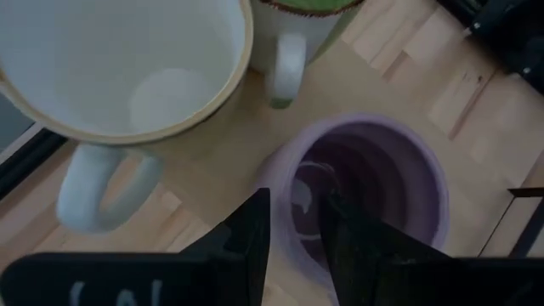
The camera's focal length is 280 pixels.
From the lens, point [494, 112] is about 435mm away.
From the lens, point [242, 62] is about 108mm away.
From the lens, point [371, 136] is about 143mm away.
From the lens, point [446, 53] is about 435mm away.
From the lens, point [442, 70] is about 429mm away.
